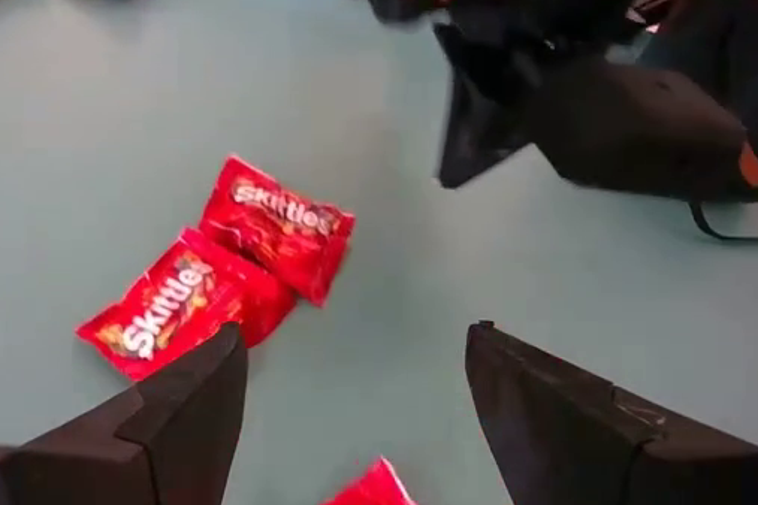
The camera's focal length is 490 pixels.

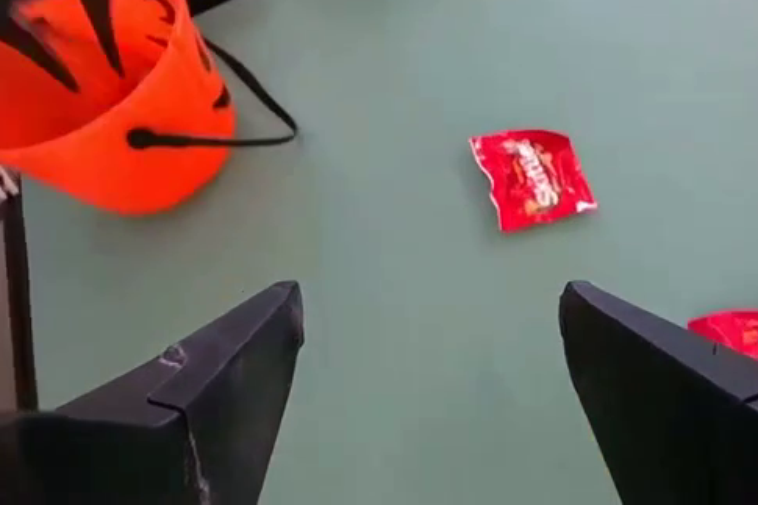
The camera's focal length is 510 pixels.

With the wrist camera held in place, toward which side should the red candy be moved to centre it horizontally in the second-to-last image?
Right

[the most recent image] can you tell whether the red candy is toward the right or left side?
Right

